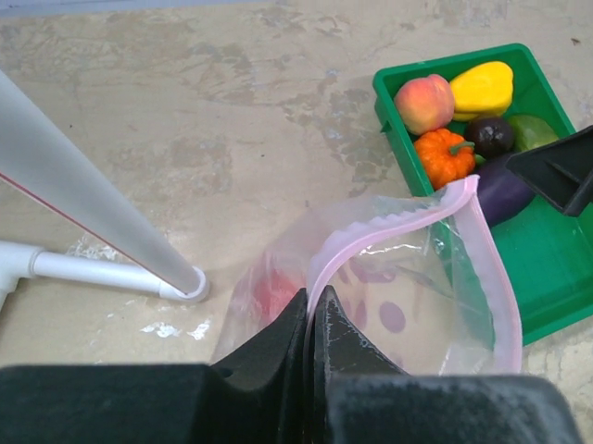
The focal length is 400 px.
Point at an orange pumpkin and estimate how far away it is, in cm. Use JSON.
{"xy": [446, 152], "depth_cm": 49.2}
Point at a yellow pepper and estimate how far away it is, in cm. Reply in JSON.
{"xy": [481, 85], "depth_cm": 52.6}
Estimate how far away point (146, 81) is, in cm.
51.5
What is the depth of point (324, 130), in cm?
53.7
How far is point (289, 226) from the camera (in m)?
0.48
